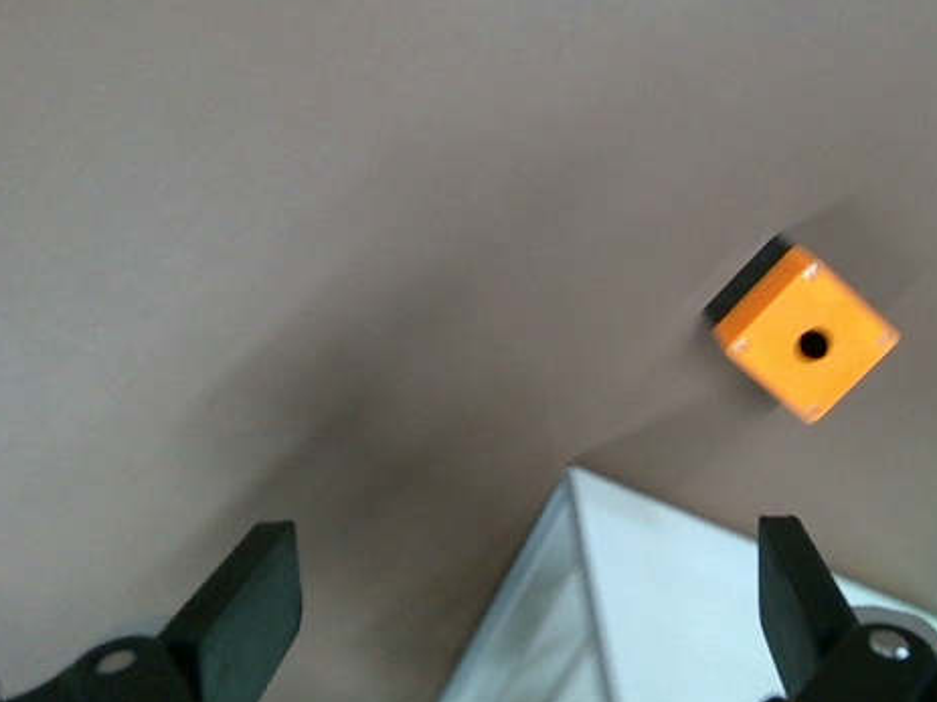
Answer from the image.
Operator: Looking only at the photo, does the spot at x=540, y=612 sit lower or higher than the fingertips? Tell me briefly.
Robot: In the photo, the spot at x=540, y=612 appears lower than the fingertips.
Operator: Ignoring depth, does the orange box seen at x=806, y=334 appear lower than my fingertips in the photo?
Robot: No.
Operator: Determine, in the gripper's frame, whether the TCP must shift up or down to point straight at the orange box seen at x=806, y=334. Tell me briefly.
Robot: It's down.
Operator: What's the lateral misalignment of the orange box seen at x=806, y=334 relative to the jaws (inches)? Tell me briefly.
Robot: For the orange box seen at x=806, y=334: 5.9 in right.
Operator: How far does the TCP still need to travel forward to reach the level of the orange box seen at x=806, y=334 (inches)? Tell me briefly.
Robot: Close to 12.0 in.
